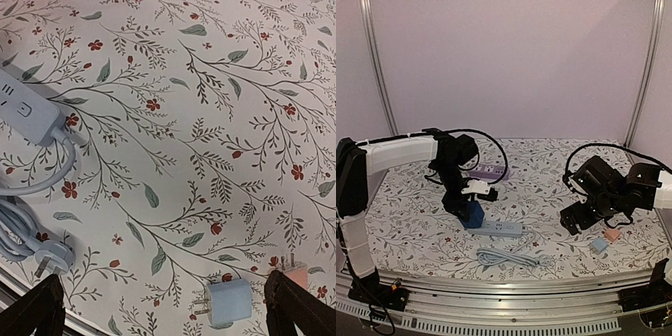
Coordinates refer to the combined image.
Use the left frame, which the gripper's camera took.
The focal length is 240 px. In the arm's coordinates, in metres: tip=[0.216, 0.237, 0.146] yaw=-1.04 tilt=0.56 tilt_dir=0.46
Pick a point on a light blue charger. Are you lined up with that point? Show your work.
Light blue charger: pixel (229, 302)
Going straight down, the gripper lands at: (157, 238)
Gap right in the picture ≈ 0.068 m
Gap up in the picture ≈ -0.066 m
Picture right, in the arm's axes = (cos(yaw), sin(yaw)) = (cos(-1.04), sin(-1.04)) = (0.506, -0.862)
Picture up, in the arm's axes = (-sin(yaw), cos(yaw)) = (0.862, 0.506)
Move = gap right × picture right + gap up × picture up = 0.068 × (0.506, -0.862) + (-0.066) × (0.862, 0.506) = (-0.022, -0.092) m
Target = tip + move = (0.216, 0.237) + (-0.022, -0.092) = (0.194, 0.145) m
Distance to move = √((-0.022)² + (-0.092)²) = 0.095 m
Lined up (within 0.02 m)? 0.095 ≥ 0.02, so no
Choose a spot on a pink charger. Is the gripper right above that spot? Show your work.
Pink charger: pixel (293, 270)
Going straight down, the gripper lands at: (157, 238)
Gap right in the picture ≈ 0.142 m
Gap up in the picture ≈ -0.044 m
Picture right, in the arm's axes = (cos(yaw), sin(yaw)) = (cos(-1.04), sin(-1.04)) = (0.506, -0.862)
Picture up, in the arm's axes = (-sin(yaw), cos(yaw)) = (0.862, 0.506)
Move = gap right × picture right + gap up × picture up = 0.142 × (0.506, -0.862) + (-0.044) × (0.862, 0.506) = (0.034, -0.145) m
Target = tip + move = (0.216, 0.237) + (0.034, -0.145) = (0.250, 0.092) m
Distance to move = √(0.034² + (-0.145)²) = 0.149 m
Lined up (within 0.02 m)? 0.149 ≥ 0.02, so no
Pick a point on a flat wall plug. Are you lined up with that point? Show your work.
Flat wall plug: pixel (52, 262)
Going straight down, the gripper lands at: (157, 238)
Gap right in the picture ≈ -0.104 m
Gap up in the picture ≈ -0.023 m
Picture right, in the arm's axes = (cos(yaw), sin(yaw)) = (cos(-1.04), sin(-1.04)) = (0.506, -0.862)
Picture up, in the arm's axes = (-sin(yaw), cos(yaw)) = (0.862, 0.506)
Move = gap right × picture right + gap up × picture up = -0.104 × (0.506, -0.862) + (-0.023) × (0.862, 0.506) = (-0.072, 0.078) m
Target = tip + move = (0.216, 0.237) + (-0.072, 0.078) = (0.144, 0.315) m
Distance to move = √((-0.072)² + 0.078²) = 0.106 m
Lined up (within 0.02 m)? 0.106 ≥ 0.02, so no
